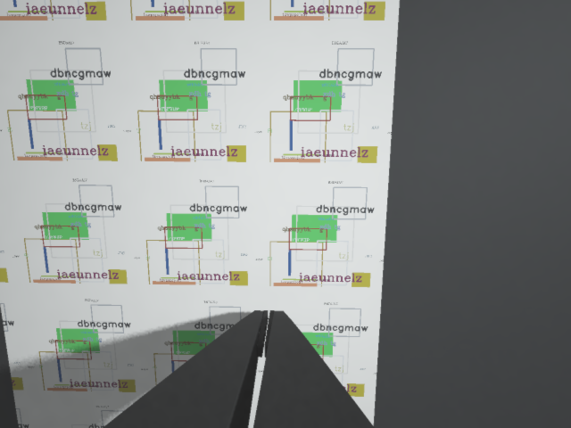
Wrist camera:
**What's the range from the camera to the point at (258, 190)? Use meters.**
~0.135 m

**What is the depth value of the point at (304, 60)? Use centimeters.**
~12.6 cm

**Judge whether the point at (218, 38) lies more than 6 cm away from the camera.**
yes

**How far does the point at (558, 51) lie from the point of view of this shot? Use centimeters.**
~12.4 cm

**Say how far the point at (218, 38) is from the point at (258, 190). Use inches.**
~2.9 in

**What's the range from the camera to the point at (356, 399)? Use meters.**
~0.151 m

